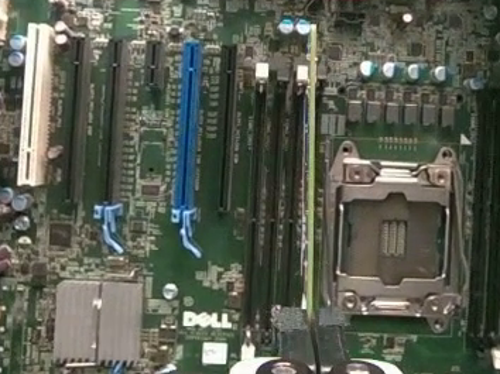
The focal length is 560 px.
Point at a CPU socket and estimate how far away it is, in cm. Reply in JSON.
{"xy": [393, 256], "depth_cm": 30.6}
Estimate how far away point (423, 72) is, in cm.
31.2
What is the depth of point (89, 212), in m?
0.304
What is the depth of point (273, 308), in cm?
30.2
